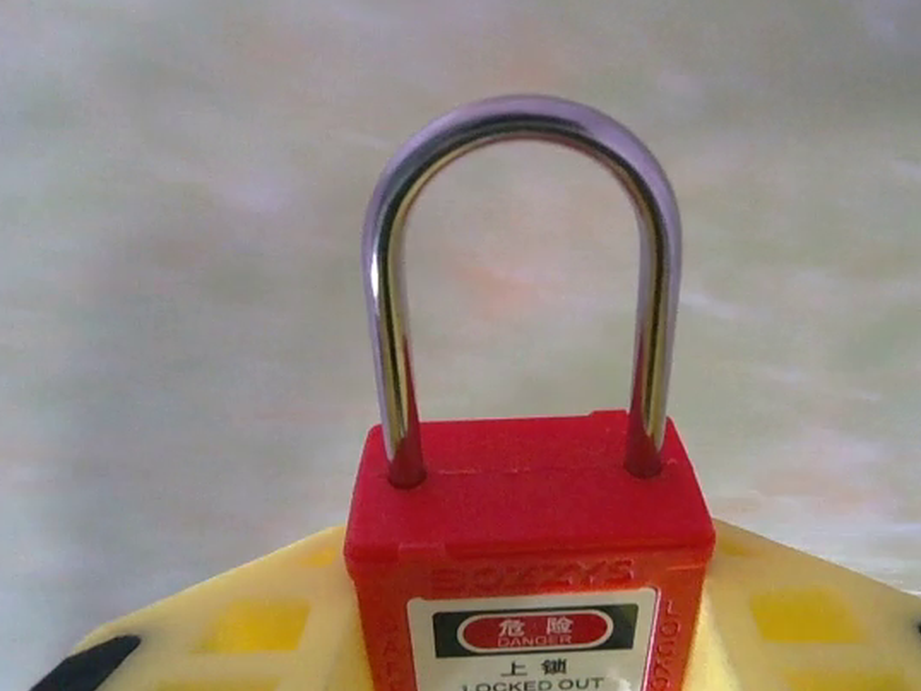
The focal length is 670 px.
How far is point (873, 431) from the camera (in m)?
0.187
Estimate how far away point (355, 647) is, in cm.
6.7
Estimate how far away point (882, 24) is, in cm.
17.6
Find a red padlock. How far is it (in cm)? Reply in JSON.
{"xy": [531, 566], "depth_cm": 7.1}
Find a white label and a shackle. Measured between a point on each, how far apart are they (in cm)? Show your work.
White label: pixel (569, 649), depth ≈ 7.7 cm
Shackle: pixel (488, 122), depth ≈ 6.7 cm
Offset in the image plane ≈ 6.0 cm
Depth offset = 7.7 - 6.7 = 1.0 cm
Distance = √(offset in the image plane² + depth offset²) = √(6.0² + 1.0²) = 6.1 cm
